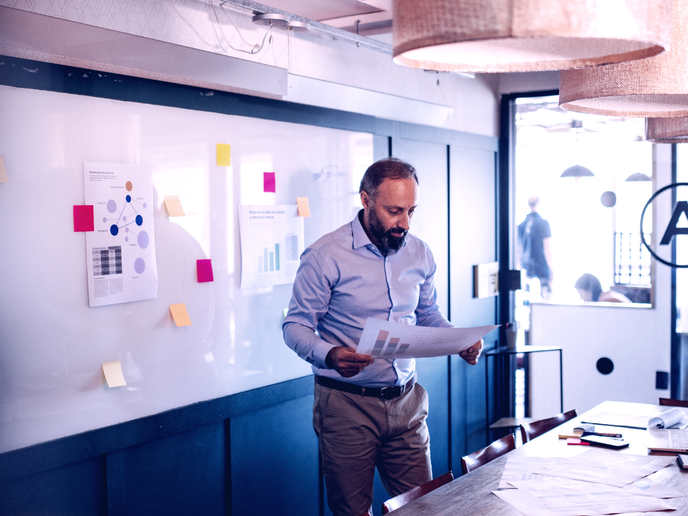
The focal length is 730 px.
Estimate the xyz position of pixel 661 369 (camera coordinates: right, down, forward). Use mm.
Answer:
(2284, 802, 5123)

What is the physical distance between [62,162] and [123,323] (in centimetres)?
65

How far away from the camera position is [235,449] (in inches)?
134

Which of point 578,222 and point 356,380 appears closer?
point 356,380

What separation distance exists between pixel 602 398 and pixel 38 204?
14.1 ft

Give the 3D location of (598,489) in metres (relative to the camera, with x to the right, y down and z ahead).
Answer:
(0.83, 0.75, 2.32)

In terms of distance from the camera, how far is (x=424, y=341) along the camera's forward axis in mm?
2686

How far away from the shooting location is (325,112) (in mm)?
3879

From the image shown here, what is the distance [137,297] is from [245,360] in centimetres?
72

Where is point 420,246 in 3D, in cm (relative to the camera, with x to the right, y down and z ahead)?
(35, -5, 334)

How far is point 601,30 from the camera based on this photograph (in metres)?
1.21

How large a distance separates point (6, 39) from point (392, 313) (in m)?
1.76

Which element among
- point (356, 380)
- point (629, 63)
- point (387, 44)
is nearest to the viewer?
point (629, 63)

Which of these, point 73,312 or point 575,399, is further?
point 575,399

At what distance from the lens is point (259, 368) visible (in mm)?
3544

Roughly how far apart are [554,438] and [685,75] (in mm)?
1745

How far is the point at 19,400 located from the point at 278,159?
164 cm

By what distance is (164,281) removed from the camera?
9.98 ft

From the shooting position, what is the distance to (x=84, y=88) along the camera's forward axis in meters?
2.71

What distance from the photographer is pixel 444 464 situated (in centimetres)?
494

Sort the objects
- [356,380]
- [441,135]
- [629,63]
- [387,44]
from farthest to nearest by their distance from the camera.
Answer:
[441,135], [387,44], [356,380], [629,63]

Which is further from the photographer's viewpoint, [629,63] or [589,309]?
[589,309]

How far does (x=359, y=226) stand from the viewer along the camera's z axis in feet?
10.2
